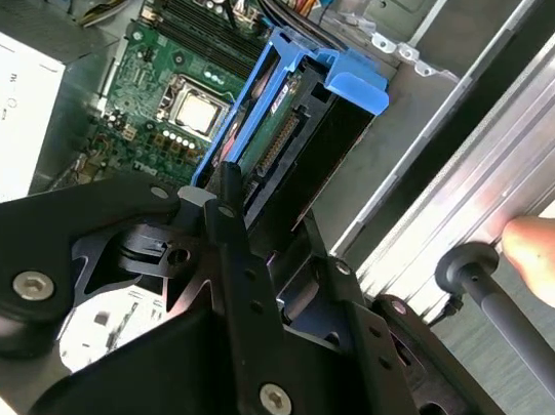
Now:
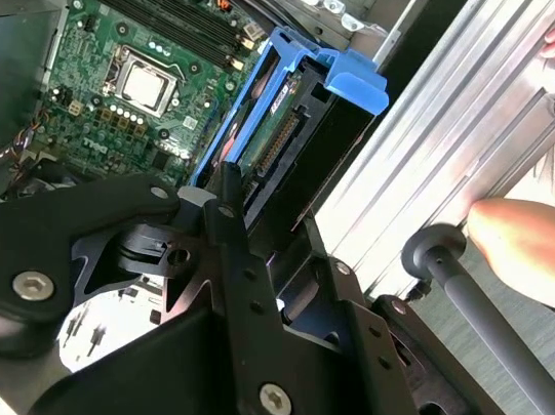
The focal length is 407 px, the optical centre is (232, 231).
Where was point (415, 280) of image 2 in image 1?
[447, 295]
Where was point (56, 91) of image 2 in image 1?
[112, 118]
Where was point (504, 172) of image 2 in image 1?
[539, 192]
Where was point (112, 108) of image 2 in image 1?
[165, 133]
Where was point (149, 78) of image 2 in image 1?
[203, 105]
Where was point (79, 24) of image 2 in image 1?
[139, 54]
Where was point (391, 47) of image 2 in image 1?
[461, 93]
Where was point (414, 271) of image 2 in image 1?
[447, 285]
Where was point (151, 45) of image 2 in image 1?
[206, 74]
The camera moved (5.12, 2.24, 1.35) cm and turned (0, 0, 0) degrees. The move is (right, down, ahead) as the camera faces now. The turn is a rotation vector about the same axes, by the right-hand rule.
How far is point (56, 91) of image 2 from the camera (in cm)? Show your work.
Match in image 1: (112, 118)
Lens distortion: small
Corrected for the turn = (112, 118) rotated by (0, 0, 0) degrees = (112, 118)
Disparity in x = 112 - 56 = 56 px
Pixels from centre = 112 - 232 = -120 px
Depth = (focal length × move right - pixels from centre × move ahead) / disparity = (407 × 5.12 - (-120) × 1.35) / 56 = (2083.84 - (-162)) / 56 = 2245.84 / 56 = 40.1 cm
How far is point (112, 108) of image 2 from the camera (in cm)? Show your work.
Match in image 1: (165, 133)
Lens distortion: small
Corrected for the turn = (165, 133) rotated by (0, 0, 0) degrees = (165, 133)
Disparity in x = 165 - 112 = 53 px
Pixels from centre = 165 - 232 = -67 px
Depth = (focal length × move right - pixels from centre × move ahead) / disparity = (407 × 5.12 - (-67) × 1.35) / 53 = (2083.84 - (-90.45)) / 53 = 2174.29 / 53 = 41.0 cm
